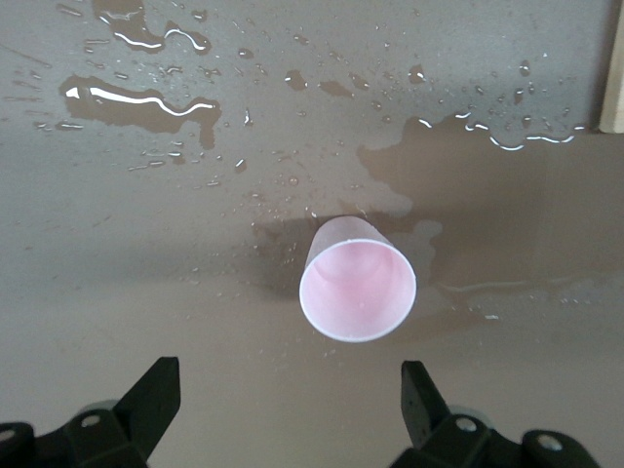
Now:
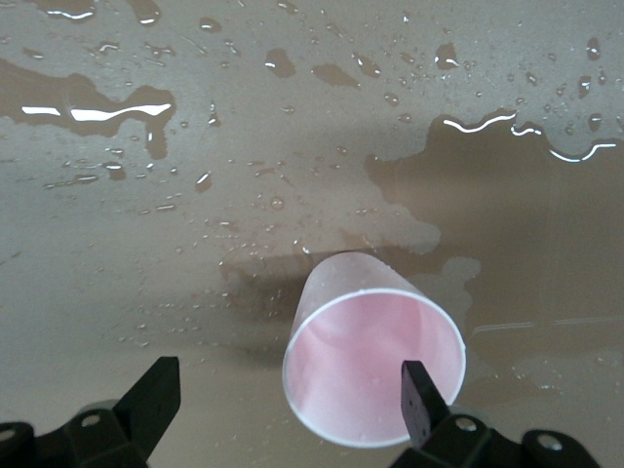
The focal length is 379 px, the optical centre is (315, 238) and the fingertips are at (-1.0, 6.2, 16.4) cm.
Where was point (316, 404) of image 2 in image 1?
[320, 315]
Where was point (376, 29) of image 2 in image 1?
[365, 55]
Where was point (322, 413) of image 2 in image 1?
[324, 321]
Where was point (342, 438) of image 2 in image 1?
[337, 335]
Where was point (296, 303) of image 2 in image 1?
[307, 253]
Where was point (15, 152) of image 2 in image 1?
[107, 145]
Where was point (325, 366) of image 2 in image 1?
[326, 294]
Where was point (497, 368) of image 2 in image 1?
[454, 302]
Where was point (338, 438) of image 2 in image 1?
[334, 335]
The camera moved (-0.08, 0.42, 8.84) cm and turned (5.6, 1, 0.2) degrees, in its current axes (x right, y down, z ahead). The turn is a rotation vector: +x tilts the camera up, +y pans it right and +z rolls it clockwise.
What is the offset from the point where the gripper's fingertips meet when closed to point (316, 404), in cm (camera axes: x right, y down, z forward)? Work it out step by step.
Same point in image 1: (320, 315)
Lens distortion: small
With the camera's turn undone = (320, 315) rotated by (-5.6, -1, -0.2) degrees = (314, 354)
Disparity in y = 354 - 404 = -50 px
Pixels from centre = 354 - 238 = 116 px
Depth = (focal length * move down - pixels from centre * move ahead) / disparity = (379 * 0.42 - 116 * 8.84) / (-50) = (159.18 - 1025.44) / (-50) = -866.26 / (-50) = 17.3 cm
Right of the camera = (x - centre x) * depth / focal length = (316 - 315) * 17.3 / 379 = 0.0 cm
Down from the camera = (y - centre y) * depth / focal length = (404 - 238) * 17.3 / 379 = 7.6 cm
From the fingertips = (right, down, depth) - fingertips = (0.0, 7.6, 17.3) - (-1.0, 6.2, 16.4) = (1.0, 1.4, 0.9) cm
If I closed now, would that point be between the fingertips? maybe
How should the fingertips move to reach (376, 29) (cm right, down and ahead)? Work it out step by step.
Same point in image 1: (365, 55)
Lens distortion: small
With the camera's turn undone = (365, 55) rotated by (-5.6, -1, -0.2) degrees = (356, 99)
Disparity in y = 99 - 29 = 70 px
Pixels from centre = 99 - 238 = -139 px
Depth = (focal length * move down - pixels from centre * move ahead) / disparity = (379 * 0.42 - (-139) * 8.84) / 70 = (159.18 - (-1228.76)) / 70 = 1387.94 / 70 = 19.8 cm
Right of the camera ≈ 3.3 cm
Down from the camera ≈ -11.0 cm
From the fingertips = (right, down, depth) - fingertips = (3.3, -11.0, 19.8) - (-1.0, 6.2, 16.4) = (4.3, -17.2, 3.4) cm
If I closed now, would that point be between the fingertips? no
